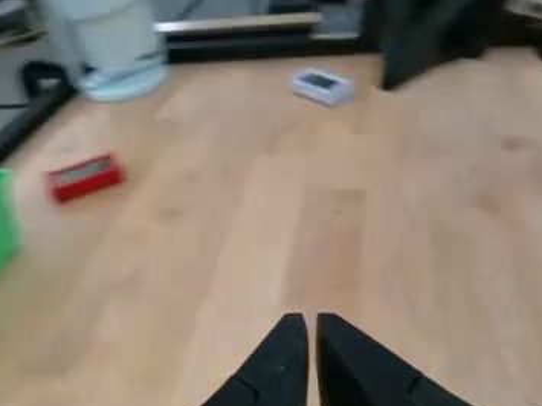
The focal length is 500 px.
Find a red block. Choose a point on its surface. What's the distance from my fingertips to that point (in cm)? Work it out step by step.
Where the fingertips would meet: pixel (306, 329), depth ≈ 11.0 cm
Red block: pixel (86, 177), depth ≈ 41.3 cm
Forward = object depth − fingertip depth = 41.3 − 11.0 = 30.3 cm
Right of the fingertips ≈ -15.5 cm
Down from the fingertips ≈ -7.4 cm
Total distance = √(forward² + right² + down²) = √(30.3² + (-15.5)² + (-7.4)²) = 34.8 cm
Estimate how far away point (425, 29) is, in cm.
23.5
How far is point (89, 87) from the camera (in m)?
0.567
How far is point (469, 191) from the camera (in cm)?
36.0
